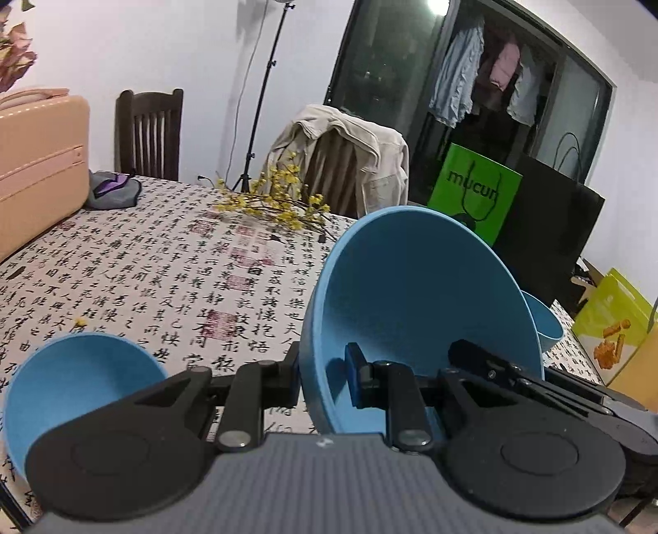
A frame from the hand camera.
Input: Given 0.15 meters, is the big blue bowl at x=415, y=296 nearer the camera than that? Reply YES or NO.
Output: NO.
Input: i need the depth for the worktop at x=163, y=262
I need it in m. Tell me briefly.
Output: The depth of the worktop at x=163, y=262 is 0.435 meters.
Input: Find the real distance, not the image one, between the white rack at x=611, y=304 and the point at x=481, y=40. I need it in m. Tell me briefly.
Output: This photo doesn't show any white rack.
